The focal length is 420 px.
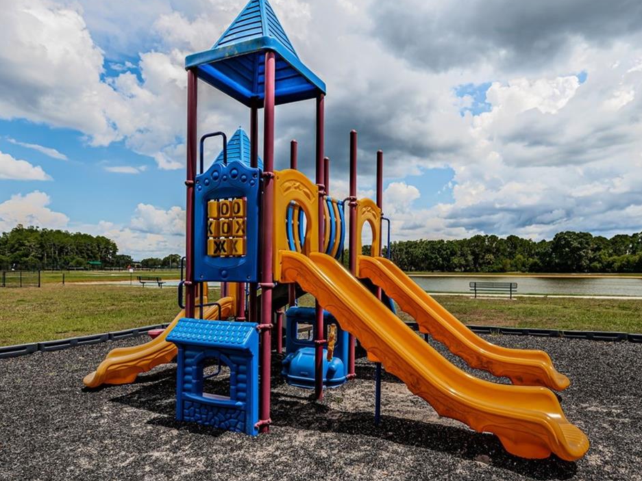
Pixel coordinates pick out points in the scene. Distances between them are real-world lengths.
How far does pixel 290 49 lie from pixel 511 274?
6944cm

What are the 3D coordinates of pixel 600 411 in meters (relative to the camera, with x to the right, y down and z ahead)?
(3.99, 2.44, 5.57)

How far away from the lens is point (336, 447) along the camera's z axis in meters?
4.89

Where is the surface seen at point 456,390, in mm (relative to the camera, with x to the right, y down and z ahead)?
(1660, 1809, 4934)

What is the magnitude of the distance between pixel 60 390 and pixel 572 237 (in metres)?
79.8

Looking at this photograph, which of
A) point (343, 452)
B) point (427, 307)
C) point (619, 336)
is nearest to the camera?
point (343, 452)

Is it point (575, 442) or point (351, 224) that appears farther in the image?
point (351, 224)

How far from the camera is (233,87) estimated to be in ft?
25.7

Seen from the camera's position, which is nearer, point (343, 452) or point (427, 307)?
point (343, 452)

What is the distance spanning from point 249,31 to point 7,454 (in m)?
6.05

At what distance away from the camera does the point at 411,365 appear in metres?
4.89

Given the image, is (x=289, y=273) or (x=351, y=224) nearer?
(x=289, y=273)

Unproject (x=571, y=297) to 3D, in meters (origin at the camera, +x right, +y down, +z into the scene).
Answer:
(13.95, 3.16, 21.82)

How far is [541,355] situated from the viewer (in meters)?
6.63

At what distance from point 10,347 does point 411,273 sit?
5990cm

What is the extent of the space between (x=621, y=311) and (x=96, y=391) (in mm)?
17245

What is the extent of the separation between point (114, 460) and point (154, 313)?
12.7 metres

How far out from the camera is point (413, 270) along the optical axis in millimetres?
73992

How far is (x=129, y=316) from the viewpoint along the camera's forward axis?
16300 mm

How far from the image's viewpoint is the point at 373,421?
5690 millimetres

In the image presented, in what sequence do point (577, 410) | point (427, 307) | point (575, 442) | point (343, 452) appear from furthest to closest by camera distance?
point (427, 307) > point (577, 410) > point (343, 452) > point (575, 442)

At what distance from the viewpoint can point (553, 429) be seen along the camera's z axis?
405 cm

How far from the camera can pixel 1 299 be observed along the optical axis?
76.7 ft
